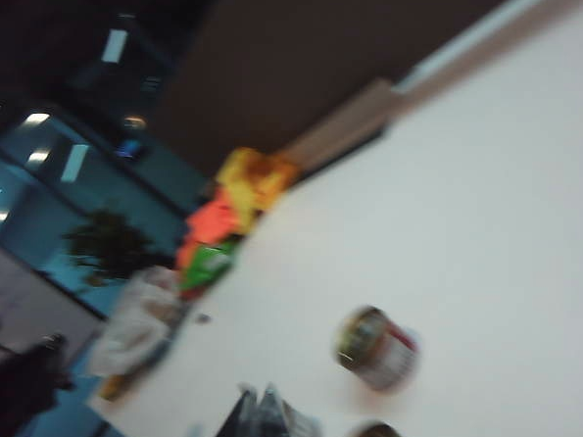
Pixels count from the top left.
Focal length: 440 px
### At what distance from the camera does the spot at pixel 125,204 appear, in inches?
It's 143.4 inches away.

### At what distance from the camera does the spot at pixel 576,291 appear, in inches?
It's 10.5 inches away.

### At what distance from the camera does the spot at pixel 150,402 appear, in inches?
It's 30.3 inches away.

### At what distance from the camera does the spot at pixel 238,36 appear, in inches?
It's 33.4 inches away.

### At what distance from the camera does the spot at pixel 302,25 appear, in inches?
It's 30.3 inches away.

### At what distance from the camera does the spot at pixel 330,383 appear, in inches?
It's 15.9 inches away.

